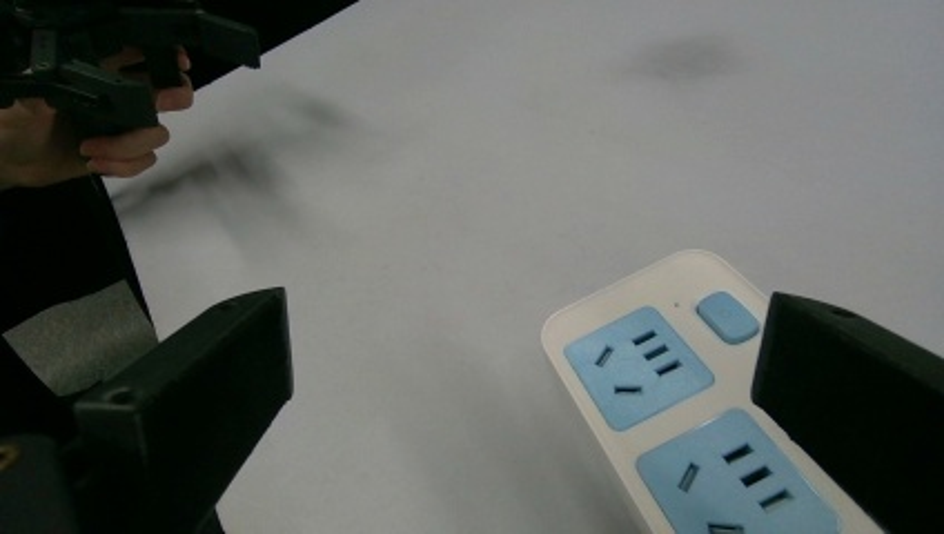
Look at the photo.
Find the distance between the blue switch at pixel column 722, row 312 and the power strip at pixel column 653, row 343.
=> About 24 mm, straight-line.
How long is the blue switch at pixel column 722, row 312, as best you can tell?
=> I'd guess 18 mm.
